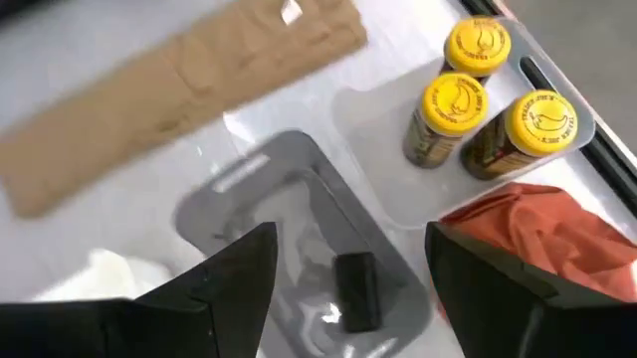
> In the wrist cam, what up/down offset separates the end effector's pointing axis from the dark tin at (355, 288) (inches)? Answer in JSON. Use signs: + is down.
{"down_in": 4.3}
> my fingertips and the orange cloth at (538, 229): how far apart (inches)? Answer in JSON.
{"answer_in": 10.0}
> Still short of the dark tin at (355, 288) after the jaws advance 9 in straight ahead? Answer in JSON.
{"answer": false}
